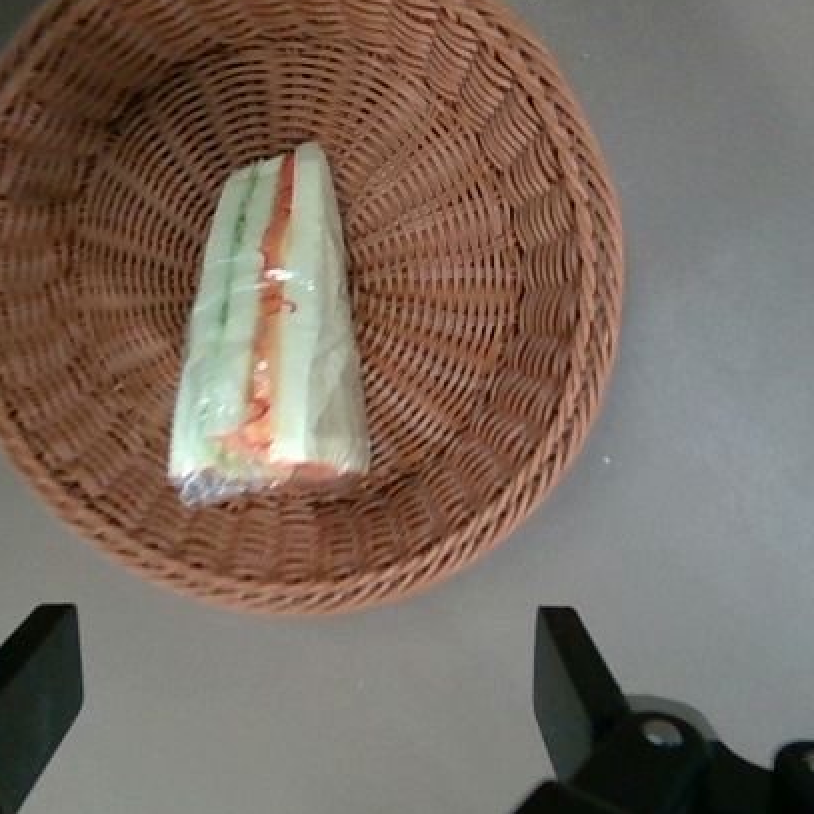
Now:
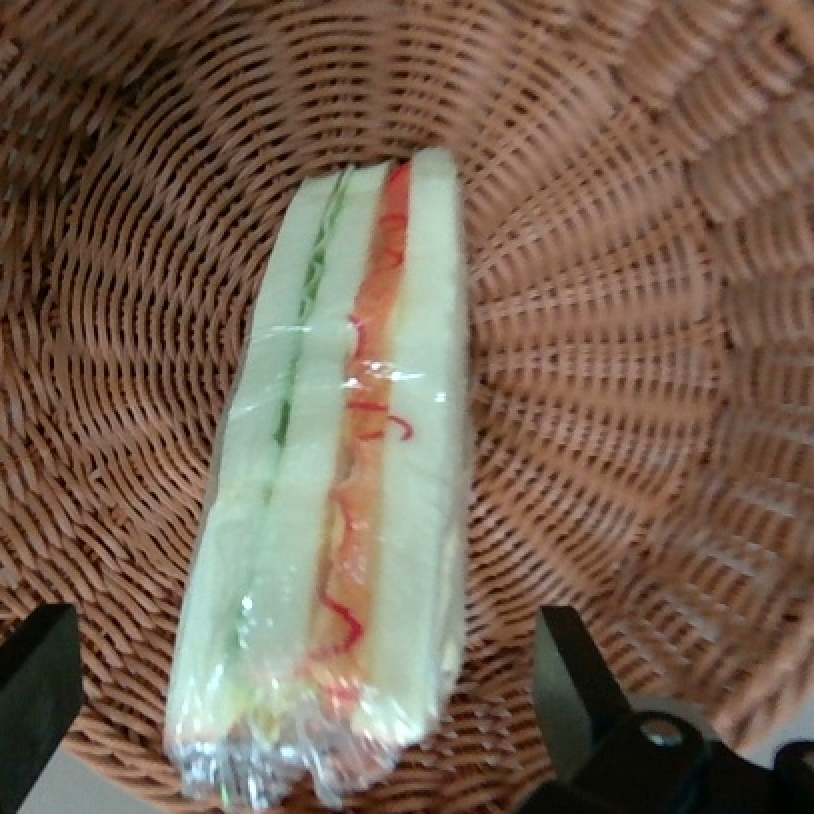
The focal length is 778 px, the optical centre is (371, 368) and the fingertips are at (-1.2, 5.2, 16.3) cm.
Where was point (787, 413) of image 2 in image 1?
[550, 287]
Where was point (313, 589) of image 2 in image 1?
[242, 391]
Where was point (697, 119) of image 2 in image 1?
[474, 106]
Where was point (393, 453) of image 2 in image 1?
[285, 319]
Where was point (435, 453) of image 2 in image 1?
[309, 316]
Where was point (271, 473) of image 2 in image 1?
[217, 336]
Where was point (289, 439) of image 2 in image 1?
[226, 319]
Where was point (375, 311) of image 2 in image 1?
[272, 243]
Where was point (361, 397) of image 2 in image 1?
[266, 292]
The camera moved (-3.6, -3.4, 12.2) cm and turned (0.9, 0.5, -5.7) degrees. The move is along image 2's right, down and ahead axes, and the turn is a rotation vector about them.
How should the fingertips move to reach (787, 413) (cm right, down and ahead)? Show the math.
Match in image 1: (550, 287)
Lens distortion: small
Corrected for the turn = (550, 287) rotated by (-0.9, -0.5, 5.7) degrees = (549, 317)
Disparity in x = 549 - 787 = -238 px
Pixels from centre = 549 - 371 = 178 px
Depth = (focal length · move right - pixels from centre · move ahead) / disparity = (778 · (-3.6) - 178 · 12.2) / (-238) = (-2800.8 - 2171.6) / (-238) = -4972.4 / (-238) = 20.9 cm
Right of the camera = (x - centre x) · depth / focal length = (787 - 371) · 20.9 / 778 = 11.2 cm
Down from the camera = (y - centre y) · depth / focal length = (413 - 368) · 20.9 / 778 = 1.2 cm
From the fingertips = (right, down, depth) - fingertips = (11.2, 1.2, 20.9) - (-1.2, 5.2, 16.3) = (12.4, -4.0, 4.6) cm
If I closed now, would that point be between the fingertips? no
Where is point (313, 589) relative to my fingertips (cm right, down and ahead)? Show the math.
Match in image 1: (242, 391)
Lens distortion: small
Corrected for the turn = (242, 391) rotated by (-0.9, -0.5, 5.7) degrees = (233, 390)
Disparity in y = 390 - 589 = -199 px
Pixels from centre = 390 - 368 = 22 px
Depth = (focal length · move down - pixels from centre · move ahead) / disparity = (778 · (-3.4) - 22 · 12.2) / (-199) = (-2645.2 - 268.4) / (-199) = -2913.6 / (-199) = 14.6 cm
Right of the camera = (x - centre x) · depth / focal length = (313 - 371) · 14.6 / 778 = -1.1 cm
Down from the camera = (y - centre y) · depth / focal length = (589 - 368) · 14.6 / 778 = 4.1 cm
From the fingertips = (right, down, depth) - fingertips = (-1.1, 4.1, 14.6) - (-1.2, 5.2, 16.3) = (0.1, -1.1, -1.7) cm
If I closed now, would that point be between the fingertips? maybe
